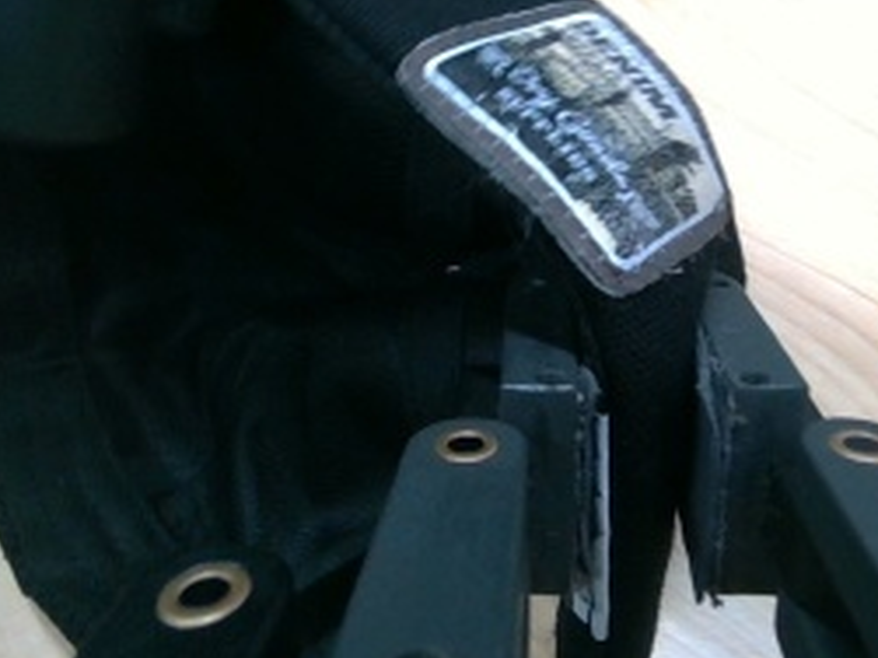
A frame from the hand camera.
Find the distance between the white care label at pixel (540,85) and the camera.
Approx. 84 millimeters
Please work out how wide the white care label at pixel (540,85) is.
Approx. 35 millimeters
